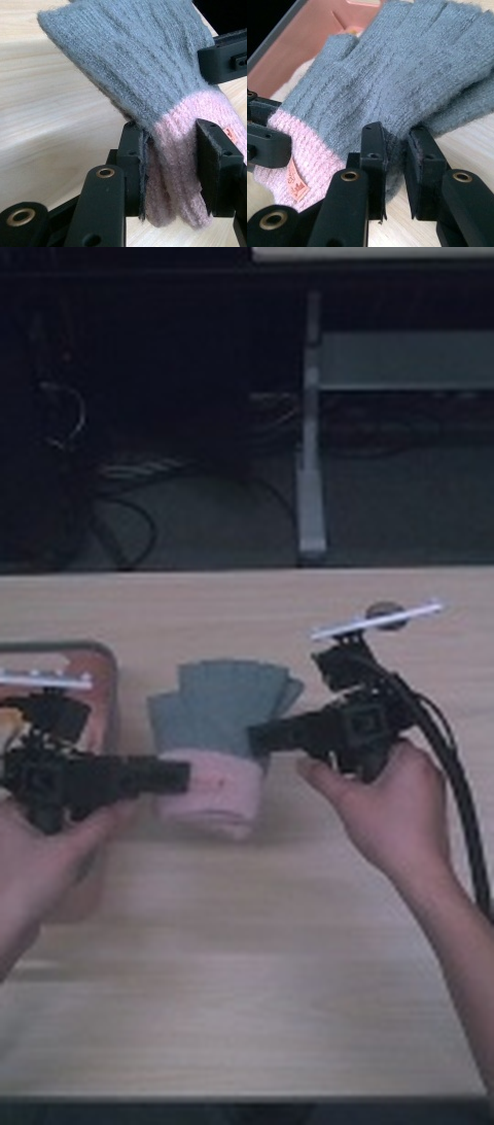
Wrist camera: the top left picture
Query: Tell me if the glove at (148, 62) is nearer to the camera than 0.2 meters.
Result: yes
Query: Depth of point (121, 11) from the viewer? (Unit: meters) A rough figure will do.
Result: around 0.10 meters
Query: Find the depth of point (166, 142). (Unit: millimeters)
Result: around 89 millimeters
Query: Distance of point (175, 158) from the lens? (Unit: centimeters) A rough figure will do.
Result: around 9 centimeters
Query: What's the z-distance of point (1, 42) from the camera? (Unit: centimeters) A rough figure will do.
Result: around 25 centimeters
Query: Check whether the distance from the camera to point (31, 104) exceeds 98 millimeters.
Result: yes
